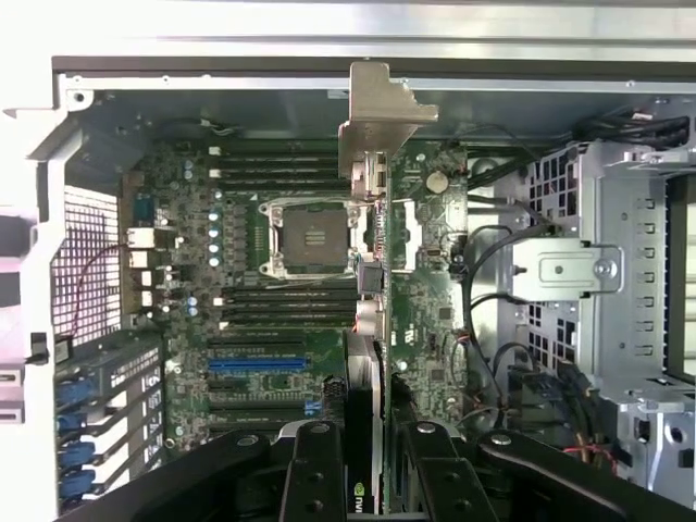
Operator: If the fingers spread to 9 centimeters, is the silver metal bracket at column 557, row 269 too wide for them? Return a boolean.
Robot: False
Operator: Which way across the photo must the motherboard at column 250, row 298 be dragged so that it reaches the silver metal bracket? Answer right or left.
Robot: Right.
